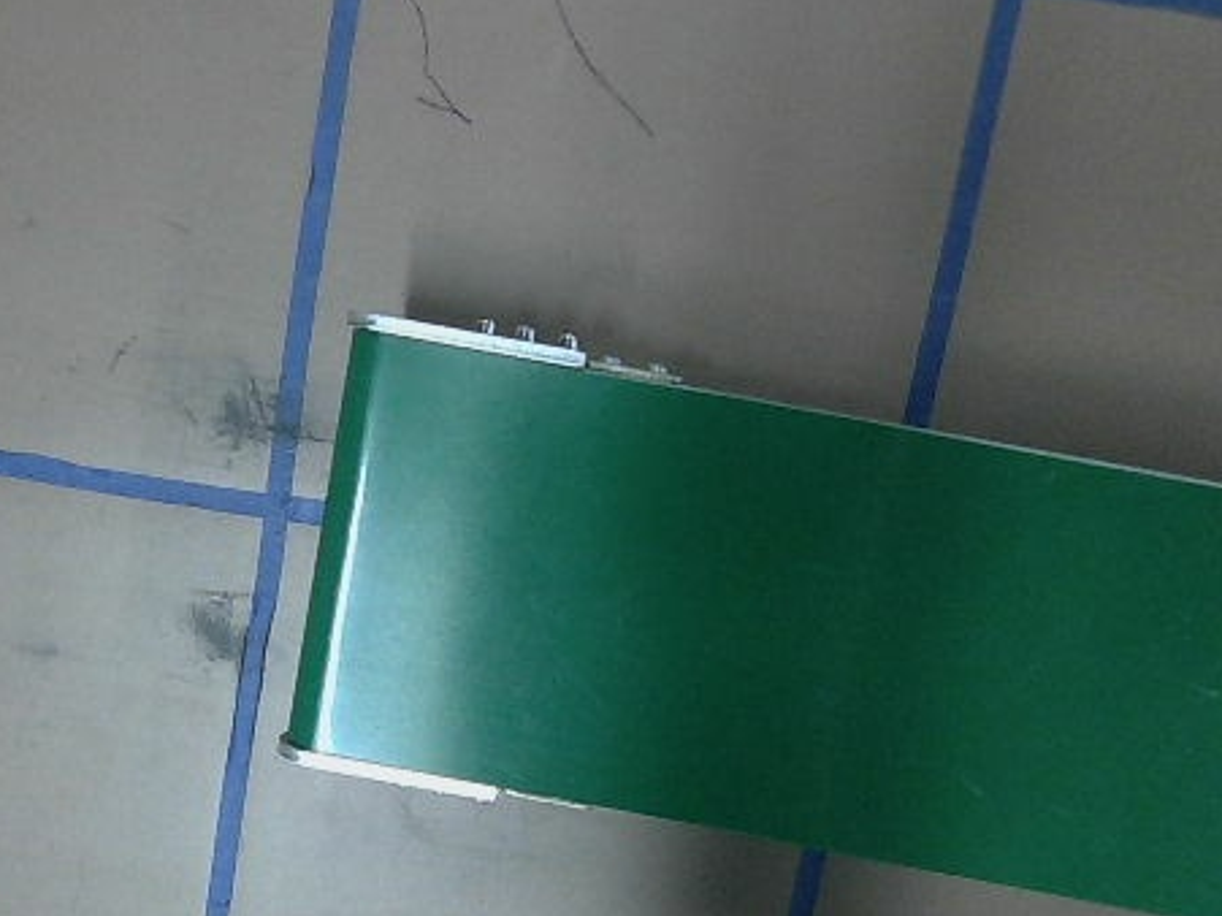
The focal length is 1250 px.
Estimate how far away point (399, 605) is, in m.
0.435
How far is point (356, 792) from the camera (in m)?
0.521
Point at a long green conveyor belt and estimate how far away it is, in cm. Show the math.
Location: (844, 635)
Opposite edges: (796, 841), (870, 425)
Size in pixels = √((870 − 796)² + (841 − 425)²) = 423 px
Actual size ≈ 14.4 cm
Distance from the camera = focal length × actual size ÷ size in pixels = 1250 × 14.4 ÷ 423 = 42.6 cm
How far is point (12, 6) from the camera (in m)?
0.480
